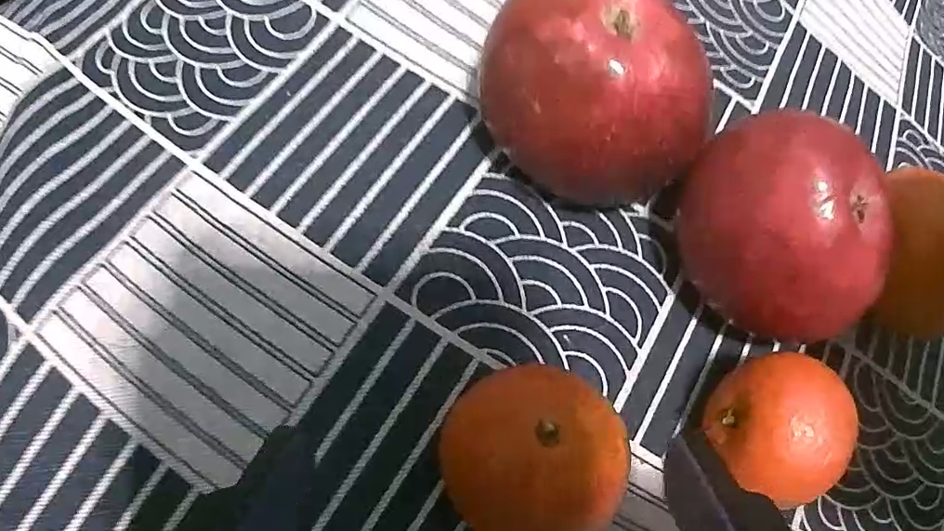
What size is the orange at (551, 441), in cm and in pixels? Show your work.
Actual size ≈ 4.1 cm
Opposite edges: (468, 525), (598, 395)
Apparent size = √((598 - 468)² + (525 - 395)²) = 184 px
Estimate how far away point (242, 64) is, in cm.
17.5
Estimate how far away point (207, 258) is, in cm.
15.1
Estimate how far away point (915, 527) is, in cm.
15.4
